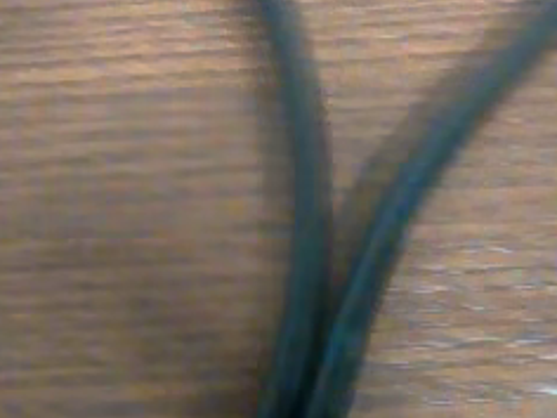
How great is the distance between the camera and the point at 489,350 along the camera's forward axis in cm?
10.6

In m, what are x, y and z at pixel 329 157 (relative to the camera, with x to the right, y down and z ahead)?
(0.007, -0.008, 0.114)

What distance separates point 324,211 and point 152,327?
0.029 meters

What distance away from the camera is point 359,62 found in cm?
11.8

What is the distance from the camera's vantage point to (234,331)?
0.106 metres

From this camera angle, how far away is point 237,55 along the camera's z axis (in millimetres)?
118

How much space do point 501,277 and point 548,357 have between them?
0.041ft

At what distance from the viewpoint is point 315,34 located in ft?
0.391

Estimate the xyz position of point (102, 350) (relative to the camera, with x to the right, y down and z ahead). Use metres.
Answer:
(-0.024, 0.020, 0.105)

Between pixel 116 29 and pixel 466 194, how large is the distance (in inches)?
2.32

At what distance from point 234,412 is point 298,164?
0.036 m

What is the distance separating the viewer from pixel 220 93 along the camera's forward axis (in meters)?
0.116

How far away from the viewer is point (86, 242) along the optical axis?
0.110m

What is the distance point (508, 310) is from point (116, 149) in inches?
2.40

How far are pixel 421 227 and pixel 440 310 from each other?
12mm

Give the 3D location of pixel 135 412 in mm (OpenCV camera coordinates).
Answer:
(-19, 28, 103)

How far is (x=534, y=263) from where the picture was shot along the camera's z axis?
4.33 inches

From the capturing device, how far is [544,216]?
112 millimetres
